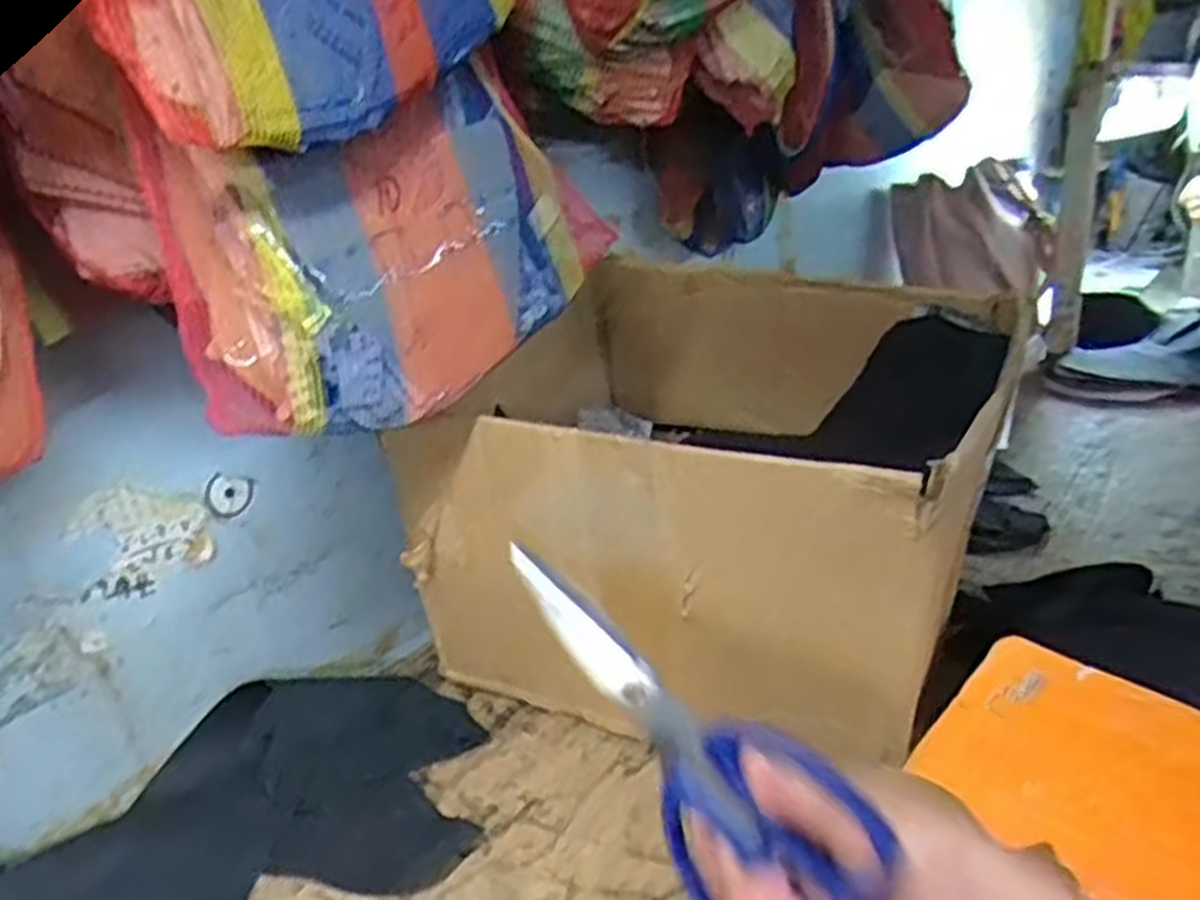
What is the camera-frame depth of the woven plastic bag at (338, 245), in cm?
53.2
